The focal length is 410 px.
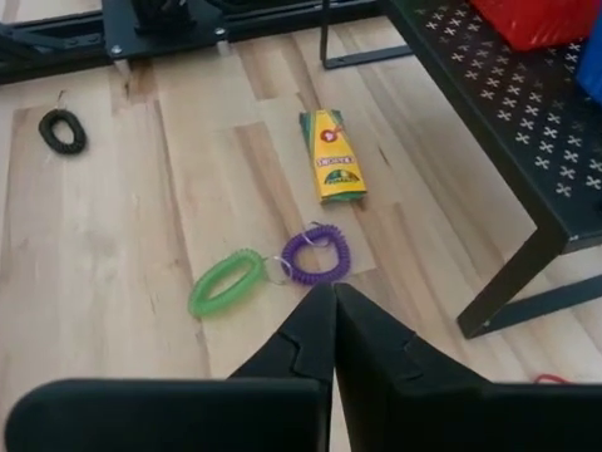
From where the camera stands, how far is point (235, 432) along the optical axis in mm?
34

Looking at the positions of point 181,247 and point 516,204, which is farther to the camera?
point 516,204

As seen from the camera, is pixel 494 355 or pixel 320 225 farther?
pixel 320 225

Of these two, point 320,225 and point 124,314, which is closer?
point 124,314

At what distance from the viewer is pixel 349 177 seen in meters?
0.334

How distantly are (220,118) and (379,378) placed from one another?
361 millimetres

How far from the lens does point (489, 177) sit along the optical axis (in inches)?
13.96

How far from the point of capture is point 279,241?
0.318 metres

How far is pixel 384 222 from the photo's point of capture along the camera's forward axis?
32.8cm

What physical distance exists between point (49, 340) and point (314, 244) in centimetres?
19.7

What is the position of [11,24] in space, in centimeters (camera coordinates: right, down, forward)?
(-31.4, -21.9, 43.7)

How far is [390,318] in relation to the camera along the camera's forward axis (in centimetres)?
8.2

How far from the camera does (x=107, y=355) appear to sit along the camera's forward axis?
0.269 metres

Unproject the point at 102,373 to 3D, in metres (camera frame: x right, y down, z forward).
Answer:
(-0.130, 0.096, 0.263)

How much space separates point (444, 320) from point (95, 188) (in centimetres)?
29.9

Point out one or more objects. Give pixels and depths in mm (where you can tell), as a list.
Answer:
- crayon box (332, 156): 345 mm
- green coil band (226, 281)
- black coil band (62, 129)
- purple coil band (314, 255)

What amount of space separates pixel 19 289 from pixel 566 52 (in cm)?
39.1

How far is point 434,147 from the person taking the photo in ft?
1.224
